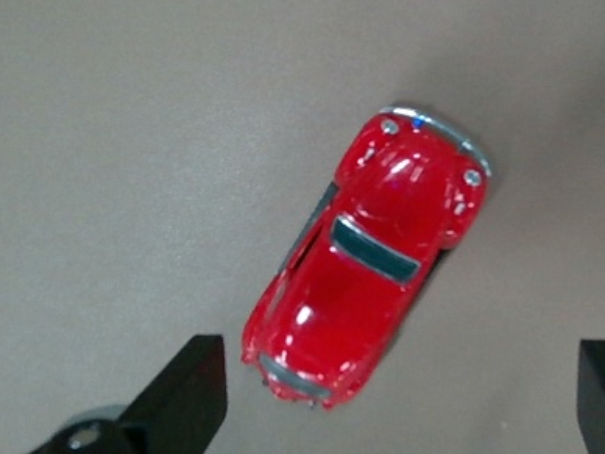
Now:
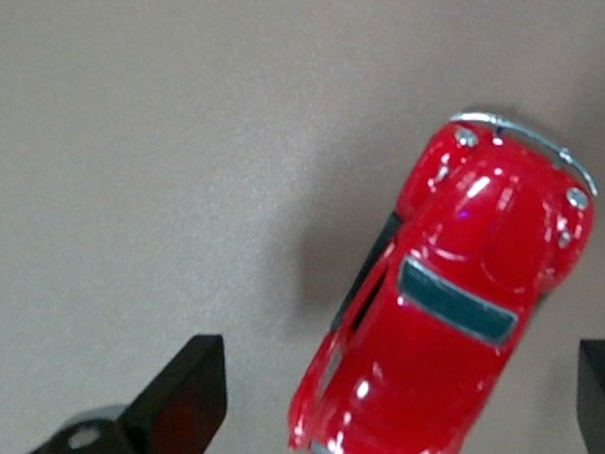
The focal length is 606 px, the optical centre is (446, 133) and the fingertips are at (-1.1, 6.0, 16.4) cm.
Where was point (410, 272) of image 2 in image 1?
[340, 228]
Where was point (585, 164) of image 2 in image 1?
[484, 151]
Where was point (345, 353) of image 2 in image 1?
[287, 289]
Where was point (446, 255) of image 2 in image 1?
[369, 216]
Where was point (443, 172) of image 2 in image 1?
[370, 153]
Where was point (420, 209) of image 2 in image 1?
[351, 181]
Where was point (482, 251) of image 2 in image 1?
[396, 215]
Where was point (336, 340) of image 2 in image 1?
[281, 279]
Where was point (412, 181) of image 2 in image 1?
[346, 159]
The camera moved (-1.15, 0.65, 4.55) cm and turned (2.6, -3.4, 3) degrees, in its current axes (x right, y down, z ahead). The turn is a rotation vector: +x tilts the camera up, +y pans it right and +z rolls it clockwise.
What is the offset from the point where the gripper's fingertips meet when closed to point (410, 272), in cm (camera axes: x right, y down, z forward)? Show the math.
Same point in image 1: (340, 228)
Lens distortion: small
Without the rotation = (340, 228) rotated by (-2.6, 3.4, -3) degrees = (382, 260)
Parallax in x = 382 - 410 = -28 px
Pixels from centre = 382 - 446 = -64 px
Depth = (focal length * move right - pixels from centre * move ahead) / parallax = (606 * (-1.15) - (-64) * 4.55) / (-28) = (-696.9 - (-291.2)) / (-28) = -405.7 / (-28) = 14.5 cm
Right of the camera = (x - centre x) * depth / focal length = (410 - 446) * 14.5 / 606 = -0.9 cm
Down from the camera = (y - centre y) * depth / focal length = (272 - 133) * 14.5 / 606 = 3.3 cm
Offset = (right, down, depth) - fingertips = (-0.9, 3.3, 14.5) - (-1.1, 6.0, 16.4) = (0.2, -2.7, -1.9) cm
Between the fingers? no
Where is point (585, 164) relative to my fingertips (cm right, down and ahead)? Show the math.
Same point in image 1: (484, 151)
Lens distortion: small
Without the rotation = (484, 151) rotated by (-2.6, 3.4, -3) degrees = (522, 176)
Parallax in x = 522 - 585 = -63 px
Pixels from centre = 522 - 446 = 76 px
Depth = (focal length * move right - pixels from centre * move ahead) / parallax = (606 * (-1.15) - 76 * 4.55) / (-63) = (-696.9 - 345.8) / (-63) = -1042.7 / (-63) = 16.6 cm
Right of the camera = (x - centre x) * depth / focal length = (585 - 446) * 16.6 / 606 = 3.8 cm
Down from the camera = (y - centre y) * depth / focal length = (164 - 133) * 16.6 / 606 = 0.8 cm
Offset = (right, down, depth) - fingertips = (3.8, 0.8, 16.6) - (-1.1, 6.0, 16.4) = (4.9, -5.2, 0.2) cm
Between the fingers? no
